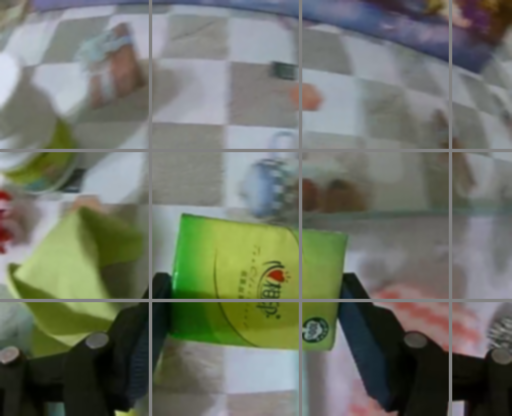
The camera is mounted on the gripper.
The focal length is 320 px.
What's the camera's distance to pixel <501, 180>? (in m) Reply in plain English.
The camera is 0.294 meters from pixel <501, 180>.
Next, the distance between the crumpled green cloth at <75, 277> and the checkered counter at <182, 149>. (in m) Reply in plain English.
Approximately 0.123 meters.
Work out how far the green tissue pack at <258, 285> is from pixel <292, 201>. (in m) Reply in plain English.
About 0.136 meters.
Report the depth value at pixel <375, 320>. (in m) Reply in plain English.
0.093 meters or so.
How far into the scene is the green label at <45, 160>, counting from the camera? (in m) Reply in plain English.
Looks like 0.165 meters.
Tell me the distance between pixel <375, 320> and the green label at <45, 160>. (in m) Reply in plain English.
Best guess: 0.197 meters.
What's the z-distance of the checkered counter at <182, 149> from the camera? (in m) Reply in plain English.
Approximately 0.232 meters.
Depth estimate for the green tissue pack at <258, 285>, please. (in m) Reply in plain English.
The green tissue pack at <258, 285> sits about 0.108 meters away.
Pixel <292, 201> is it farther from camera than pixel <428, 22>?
No.
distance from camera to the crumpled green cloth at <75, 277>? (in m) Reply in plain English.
The camera is 0.161 meters from the crumpled green cloth at <75, 277>.
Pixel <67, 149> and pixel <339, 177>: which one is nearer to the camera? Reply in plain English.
The nearer one is pixel <67, 149>.
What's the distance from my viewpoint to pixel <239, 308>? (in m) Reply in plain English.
The camera is 0.106 meters from pixel <239, 308>.
